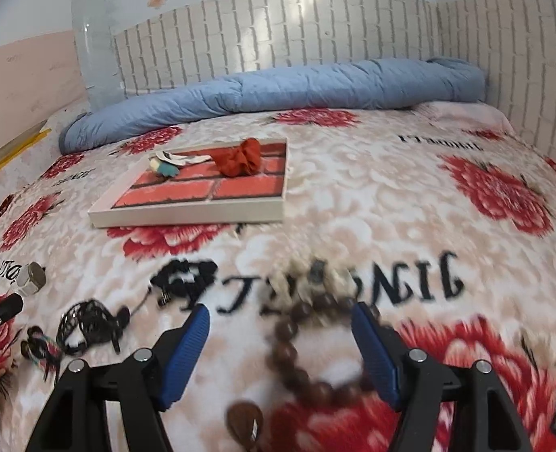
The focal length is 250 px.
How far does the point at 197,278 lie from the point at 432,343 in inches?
8.54

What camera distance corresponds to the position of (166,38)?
0.96 meters

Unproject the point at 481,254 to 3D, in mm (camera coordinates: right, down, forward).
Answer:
(240, 30, 220)

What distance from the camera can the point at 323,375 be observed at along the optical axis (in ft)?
0.51

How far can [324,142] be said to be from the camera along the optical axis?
49.9cm

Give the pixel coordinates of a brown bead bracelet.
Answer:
[302,361]

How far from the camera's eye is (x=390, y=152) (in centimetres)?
45.9

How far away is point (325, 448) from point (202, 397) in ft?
0.31

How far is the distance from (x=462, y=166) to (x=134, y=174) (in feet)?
2.28

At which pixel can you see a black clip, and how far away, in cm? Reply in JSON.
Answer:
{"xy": [185, 280], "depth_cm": 22.7}

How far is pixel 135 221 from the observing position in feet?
1.09

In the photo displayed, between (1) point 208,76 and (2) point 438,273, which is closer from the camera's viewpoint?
(2) point 438,273

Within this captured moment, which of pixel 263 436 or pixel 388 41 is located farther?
pixel 388 41

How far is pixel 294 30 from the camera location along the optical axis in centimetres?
96.3

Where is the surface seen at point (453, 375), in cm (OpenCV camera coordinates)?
(6.1, 5.1, 5.8)

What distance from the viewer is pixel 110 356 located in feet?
0.55

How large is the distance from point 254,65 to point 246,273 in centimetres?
122.1

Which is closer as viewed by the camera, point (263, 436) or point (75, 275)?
point (263, 436)

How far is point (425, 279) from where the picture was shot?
20.9 centimetres
